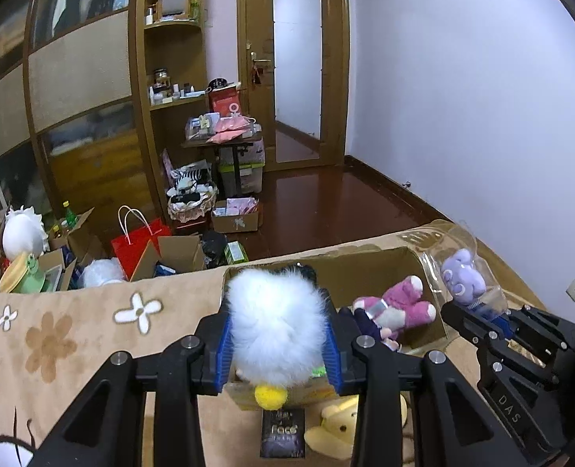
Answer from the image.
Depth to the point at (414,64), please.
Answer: 110 centimetres
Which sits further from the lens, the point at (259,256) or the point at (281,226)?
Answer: the point at (281,226)
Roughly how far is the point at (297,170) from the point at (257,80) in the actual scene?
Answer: 86 centimetres
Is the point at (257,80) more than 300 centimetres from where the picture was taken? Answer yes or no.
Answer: no
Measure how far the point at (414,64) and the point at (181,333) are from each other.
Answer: 174 centimetres
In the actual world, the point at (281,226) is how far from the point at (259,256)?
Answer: 28 centimetres
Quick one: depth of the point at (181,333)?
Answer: 31 centimetres
